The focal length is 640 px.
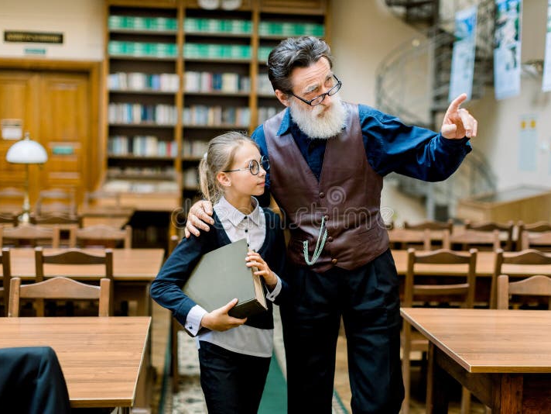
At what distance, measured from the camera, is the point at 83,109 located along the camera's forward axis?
9.16m

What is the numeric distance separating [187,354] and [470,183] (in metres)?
6.40

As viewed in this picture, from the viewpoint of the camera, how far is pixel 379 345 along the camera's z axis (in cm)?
195

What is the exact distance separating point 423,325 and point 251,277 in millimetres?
816

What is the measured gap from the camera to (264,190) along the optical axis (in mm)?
2015

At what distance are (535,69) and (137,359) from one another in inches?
243

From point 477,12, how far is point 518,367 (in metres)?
7.54

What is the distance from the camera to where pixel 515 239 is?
516 cm

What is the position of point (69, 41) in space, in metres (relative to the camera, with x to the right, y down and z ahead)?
(-2.89, -2.32, 8.98)

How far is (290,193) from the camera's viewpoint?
2.03 meters

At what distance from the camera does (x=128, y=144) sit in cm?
894

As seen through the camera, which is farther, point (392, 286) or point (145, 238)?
point (145, 238)

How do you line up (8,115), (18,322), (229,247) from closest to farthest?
(229,247) → (18,322) → (8,115)

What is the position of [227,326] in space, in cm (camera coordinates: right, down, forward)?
(-13, 33, 178)

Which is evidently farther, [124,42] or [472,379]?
[124,42]

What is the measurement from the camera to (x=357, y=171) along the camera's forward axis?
198cm

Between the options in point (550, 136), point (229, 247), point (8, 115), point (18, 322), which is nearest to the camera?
point (229, 247)

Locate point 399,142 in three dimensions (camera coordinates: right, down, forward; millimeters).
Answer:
(386, -201, 1967)

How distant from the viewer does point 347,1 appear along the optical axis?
9465mm

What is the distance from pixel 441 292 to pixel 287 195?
1501mm

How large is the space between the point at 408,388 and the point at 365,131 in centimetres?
194

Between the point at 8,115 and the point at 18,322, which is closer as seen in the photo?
the point at 18,322

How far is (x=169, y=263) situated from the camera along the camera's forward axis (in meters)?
1.91
